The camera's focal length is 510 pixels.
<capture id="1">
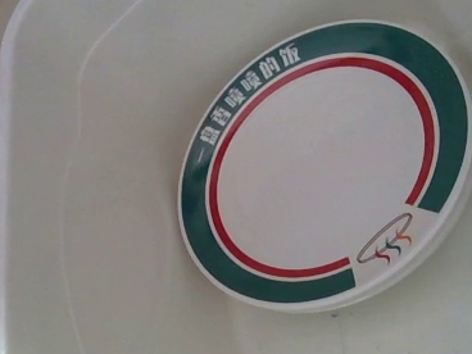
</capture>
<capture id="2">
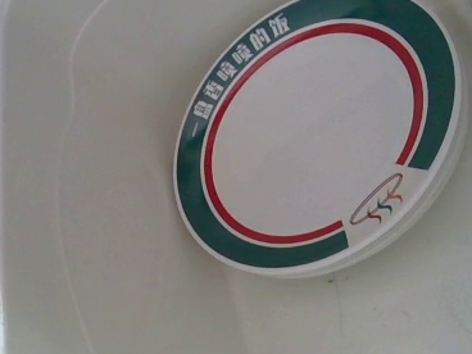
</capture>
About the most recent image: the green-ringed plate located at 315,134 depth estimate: 30 cm
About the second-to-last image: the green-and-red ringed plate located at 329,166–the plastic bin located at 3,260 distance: 19 cm
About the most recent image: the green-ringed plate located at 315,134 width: 17 cm
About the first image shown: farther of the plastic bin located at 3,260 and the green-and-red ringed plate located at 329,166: The green-and-red ringed plate
